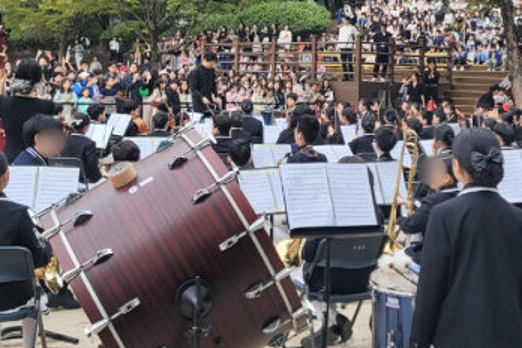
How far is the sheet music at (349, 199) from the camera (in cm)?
480.1
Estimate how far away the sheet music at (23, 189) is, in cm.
599.2
